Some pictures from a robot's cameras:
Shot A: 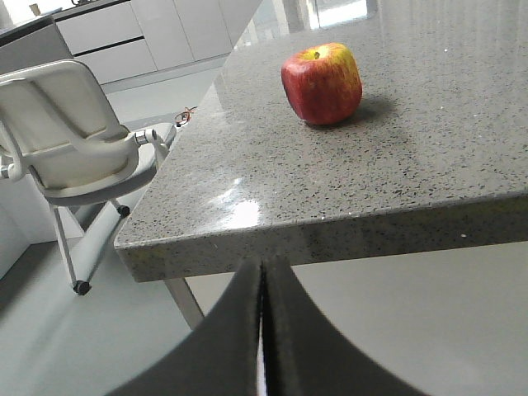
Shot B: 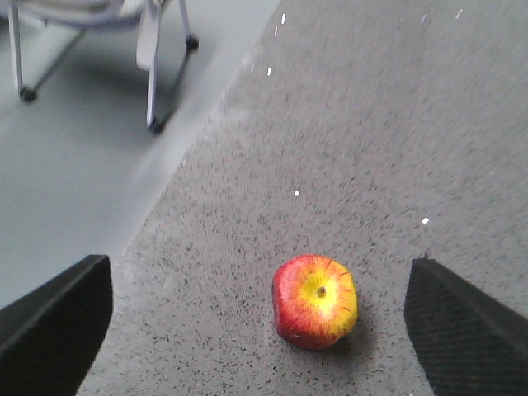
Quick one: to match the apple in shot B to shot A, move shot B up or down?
up

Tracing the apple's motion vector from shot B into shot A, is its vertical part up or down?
up

